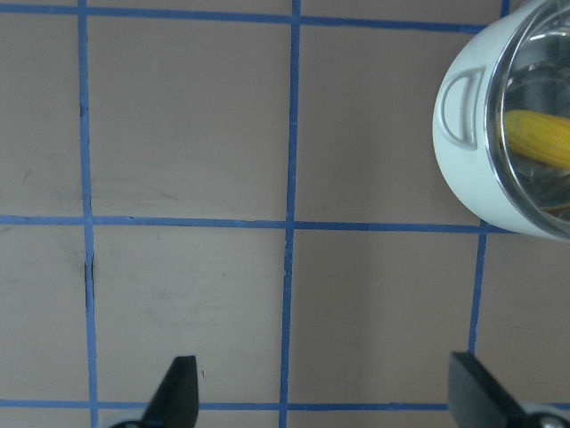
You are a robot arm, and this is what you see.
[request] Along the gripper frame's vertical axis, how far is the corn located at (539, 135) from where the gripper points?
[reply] Up by 110 millimetres
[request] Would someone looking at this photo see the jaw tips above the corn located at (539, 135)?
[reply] No
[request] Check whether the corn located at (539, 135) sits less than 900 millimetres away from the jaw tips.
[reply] Yes
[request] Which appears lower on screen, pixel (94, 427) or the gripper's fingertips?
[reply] Pixel (94, 427)
